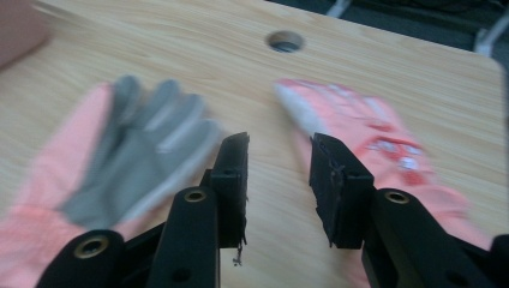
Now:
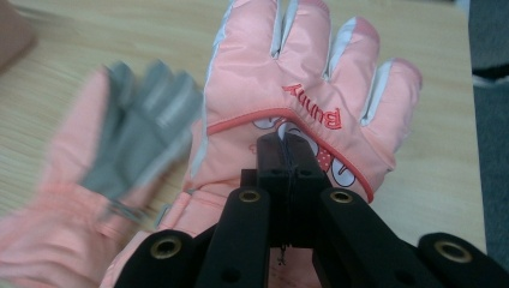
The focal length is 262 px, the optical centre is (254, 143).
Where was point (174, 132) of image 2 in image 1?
[175, 162]
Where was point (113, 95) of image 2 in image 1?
[114, 113]
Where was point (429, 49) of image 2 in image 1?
[460, 102]
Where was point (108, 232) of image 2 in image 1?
hidden
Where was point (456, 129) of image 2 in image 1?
[489, 198]
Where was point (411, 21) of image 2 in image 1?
[442, 68]
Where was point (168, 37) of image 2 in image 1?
[185, 53]
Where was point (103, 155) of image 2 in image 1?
[92, 180]
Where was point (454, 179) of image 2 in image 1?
hidden
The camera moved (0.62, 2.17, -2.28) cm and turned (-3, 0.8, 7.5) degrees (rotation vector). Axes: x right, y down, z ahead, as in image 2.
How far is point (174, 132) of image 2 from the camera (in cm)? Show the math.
In image 1: (175, 162)
Lens distortion: small
Corrected for the turn = (175, 162) rotated by (3, -0.8, -7.5) degrees = (174, 159)
Shift in y = 159 − 132 = 27 px
Pixels from centre = 159 − 143 = 16 px
Depth = (focal length × move down − pixels from centre × move ahead) / shift = (262 × 2.17 − 16 × (-2.28)) / 27 = (568.54 − (-36.48)) / 27 = 605.02 / 27 = 22.4 cm
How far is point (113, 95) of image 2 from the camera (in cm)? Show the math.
In image 1: (114, 113)
Lens distortion: small
Corrected for the turn = (114, 113) rotated by (3, -0.8, -7.5) degrees = (105, 118)
Shift in y = 118 − 95 = 23 px
Pixels from centre = 118 − 143 = -25 px
Depth = (focal length × move down − pixels from centre × move ahead) / shift = (262 × 2.17 − (-25) × (-2.28)) / 23 = (568.54 − 57) / 23 = 511.54 / 23 = 22.2 cm
